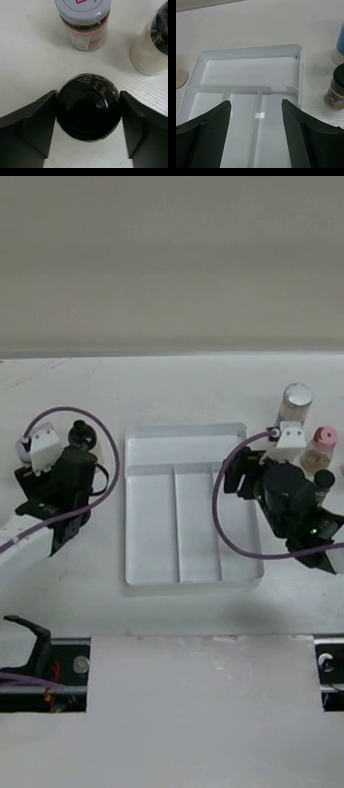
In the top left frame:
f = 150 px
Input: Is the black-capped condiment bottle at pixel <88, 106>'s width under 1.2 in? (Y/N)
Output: N
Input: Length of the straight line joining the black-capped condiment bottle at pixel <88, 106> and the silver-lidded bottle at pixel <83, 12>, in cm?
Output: 10 cm
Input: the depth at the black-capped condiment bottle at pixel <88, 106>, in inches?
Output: 4 in
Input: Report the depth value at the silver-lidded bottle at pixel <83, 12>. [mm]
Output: 156 mm
